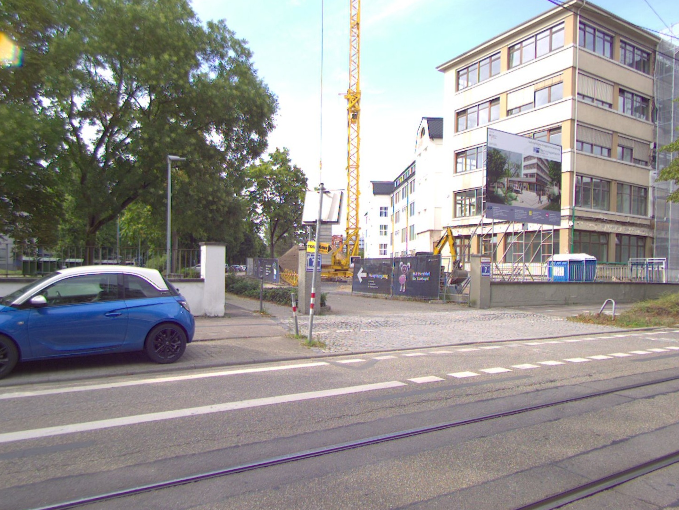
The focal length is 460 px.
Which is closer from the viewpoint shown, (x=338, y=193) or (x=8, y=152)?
(x=338, y=193)

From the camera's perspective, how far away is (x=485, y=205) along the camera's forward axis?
62.4 feet

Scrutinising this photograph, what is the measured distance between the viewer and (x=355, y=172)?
43444mm

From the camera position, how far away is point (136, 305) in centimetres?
690

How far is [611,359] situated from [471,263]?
32.7 ft

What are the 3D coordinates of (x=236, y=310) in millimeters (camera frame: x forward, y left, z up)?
(12817, 2877, -1508)

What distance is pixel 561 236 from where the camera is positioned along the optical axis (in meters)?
37.0

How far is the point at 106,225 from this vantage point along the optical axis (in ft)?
168

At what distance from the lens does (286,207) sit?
40708mm

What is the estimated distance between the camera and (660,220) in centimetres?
4490

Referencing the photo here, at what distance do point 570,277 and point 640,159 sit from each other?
2946 cm

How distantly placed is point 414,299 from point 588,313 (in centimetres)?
636

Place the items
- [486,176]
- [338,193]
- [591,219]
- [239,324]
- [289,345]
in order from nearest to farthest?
[289,345]
[338,193]
[239,324]
[486,176]
[591,219]

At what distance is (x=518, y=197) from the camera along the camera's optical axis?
66.4 feet

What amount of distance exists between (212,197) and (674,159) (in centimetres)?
2123

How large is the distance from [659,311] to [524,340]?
9.84 metres

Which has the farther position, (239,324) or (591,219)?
(591,219)

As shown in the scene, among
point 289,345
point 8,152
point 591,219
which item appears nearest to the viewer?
point 289,345

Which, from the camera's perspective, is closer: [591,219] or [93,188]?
[93,188]

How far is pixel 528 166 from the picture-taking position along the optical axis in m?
20.6

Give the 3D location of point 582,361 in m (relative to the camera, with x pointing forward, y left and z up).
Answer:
(7.87, -3.99, -1.69)

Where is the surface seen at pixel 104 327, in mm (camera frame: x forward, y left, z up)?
(6649, 3471, -1034)

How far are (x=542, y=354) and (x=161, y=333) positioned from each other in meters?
6.56
